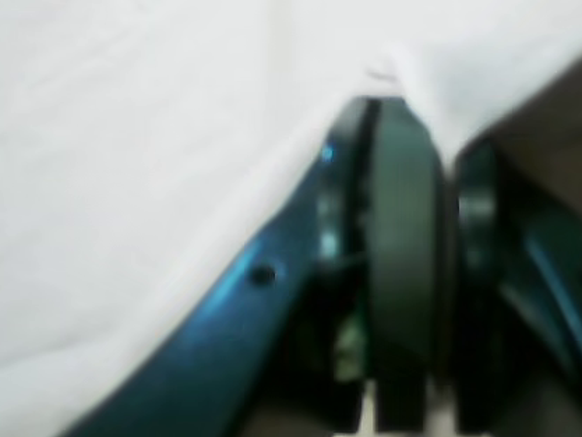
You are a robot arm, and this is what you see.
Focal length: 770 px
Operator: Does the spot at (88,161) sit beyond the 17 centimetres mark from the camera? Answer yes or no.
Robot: Yes
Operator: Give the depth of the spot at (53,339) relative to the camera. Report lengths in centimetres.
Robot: Approximately 34.5 centimetres.
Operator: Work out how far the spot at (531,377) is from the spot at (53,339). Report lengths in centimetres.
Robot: Roughly 29.2 centimetres.
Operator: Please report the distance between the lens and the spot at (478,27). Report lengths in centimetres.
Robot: I'd say 23.0 centimetres.
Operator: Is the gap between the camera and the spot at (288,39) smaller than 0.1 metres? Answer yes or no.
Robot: No
